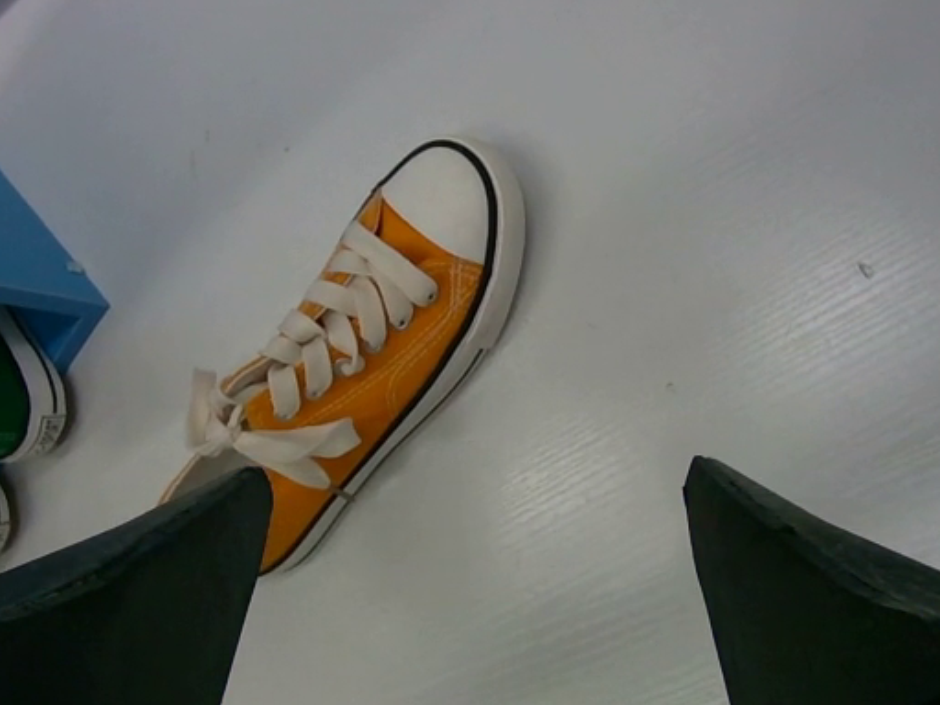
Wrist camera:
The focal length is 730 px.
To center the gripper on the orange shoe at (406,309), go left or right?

Left, I think.

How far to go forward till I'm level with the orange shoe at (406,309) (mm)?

The orange shoe at (406,309): 149 mm.

